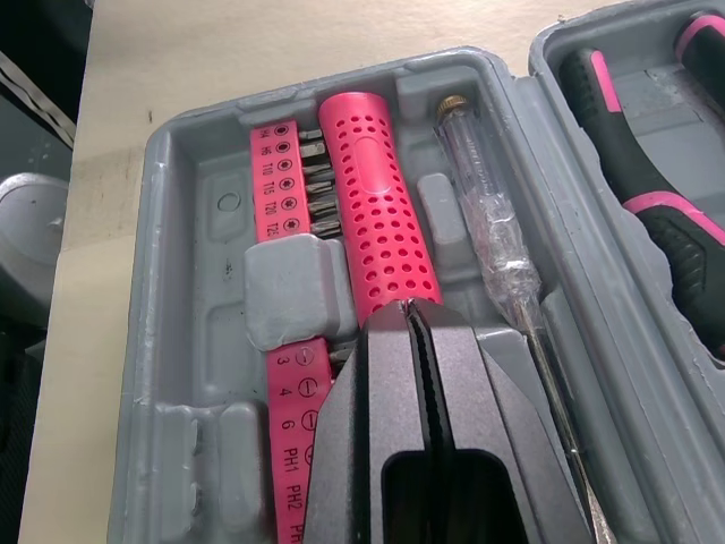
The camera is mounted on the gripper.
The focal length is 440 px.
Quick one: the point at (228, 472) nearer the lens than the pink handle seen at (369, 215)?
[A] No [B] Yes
B
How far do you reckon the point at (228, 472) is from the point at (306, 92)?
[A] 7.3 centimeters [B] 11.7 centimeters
B
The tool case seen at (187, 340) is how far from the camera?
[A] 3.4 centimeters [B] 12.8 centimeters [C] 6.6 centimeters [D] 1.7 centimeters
B
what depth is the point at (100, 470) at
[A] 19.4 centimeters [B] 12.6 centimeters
B
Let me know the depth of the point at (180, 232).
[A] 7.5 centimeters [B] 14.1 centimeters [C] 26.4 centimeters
B
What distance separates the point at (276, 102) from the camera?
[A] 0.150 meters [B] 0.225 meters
A
